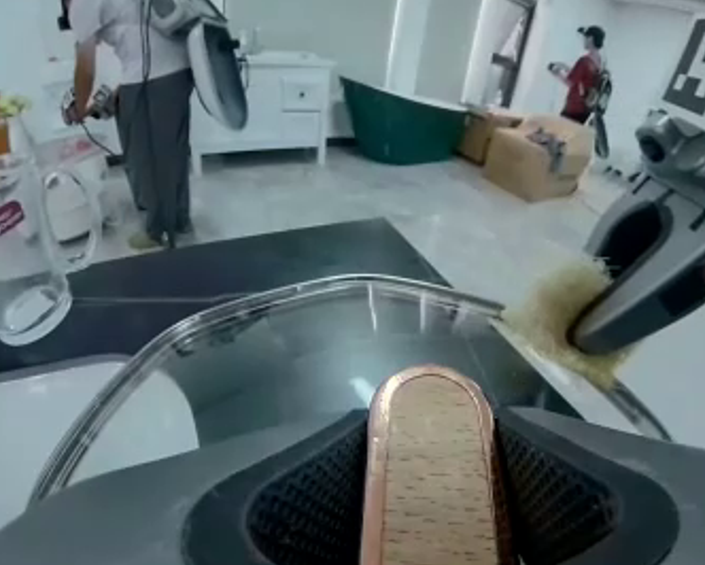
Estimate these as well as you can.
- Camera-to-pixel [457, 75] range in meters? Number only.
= 2.94
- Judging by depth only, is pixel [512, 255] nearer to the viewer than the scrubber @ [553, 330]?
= no
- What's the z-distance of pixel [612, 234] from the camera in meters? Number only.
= 0.16
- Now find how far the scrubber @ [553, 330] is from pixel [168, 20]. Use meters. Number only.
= 1.43
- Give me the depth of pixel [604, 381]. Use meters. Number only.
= 0.15
